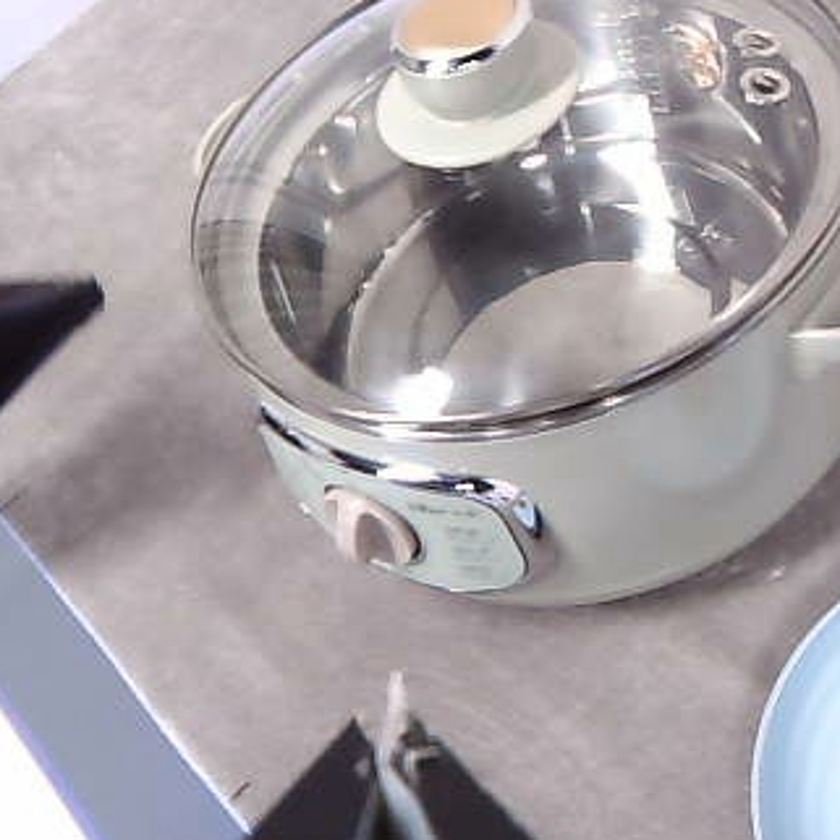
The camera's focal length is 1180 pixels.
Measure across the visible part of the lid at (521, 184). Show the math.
Physical size ≈ 23.6 cm
Edges: (219, 336), (837, 27)
Apparent size = sqrt((837 - 219)^2 + (336 - 27)^2) = 691 px
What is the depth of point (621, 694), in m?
0.445
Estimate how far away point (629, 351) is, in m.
0.492
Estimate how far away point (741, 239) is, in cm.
46.7
